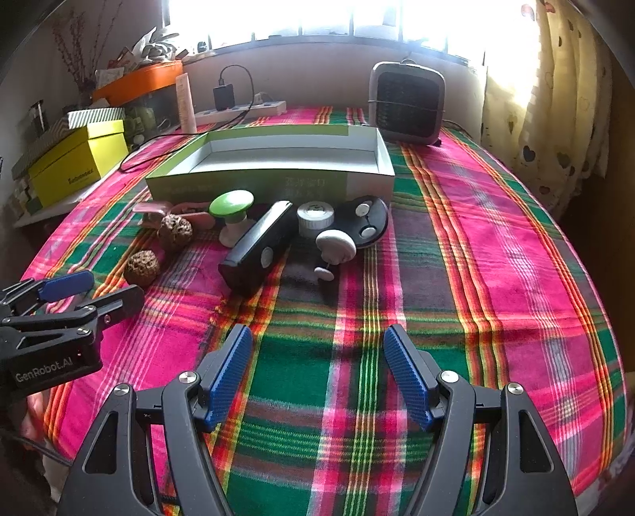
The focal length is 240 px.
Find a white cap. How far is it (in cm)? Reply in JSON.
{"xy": [316, 215], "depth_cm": 16.6}
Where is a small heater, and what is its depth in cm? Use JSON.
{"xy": [406, 95], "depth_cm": 27.5}
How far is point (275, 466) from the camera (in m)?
0.078
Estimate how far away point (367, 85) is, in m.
0.522
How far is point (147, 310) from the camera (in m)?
0.132
